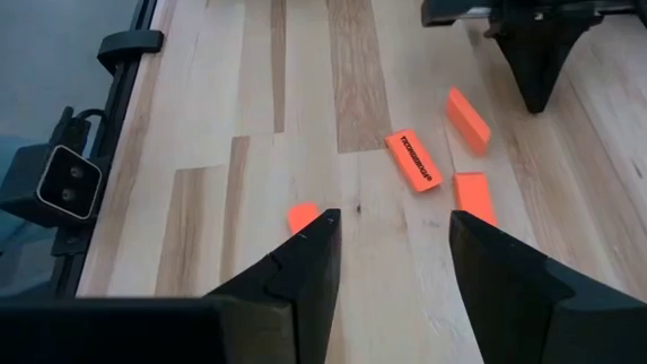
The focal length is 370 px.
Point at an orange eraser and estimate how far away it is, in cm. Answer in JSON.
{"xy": [410, 154], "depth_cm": 27.9}
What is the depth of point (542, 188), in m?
0.27
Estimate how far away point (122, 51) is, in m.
0.35
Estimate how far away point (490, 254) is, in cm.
7.7
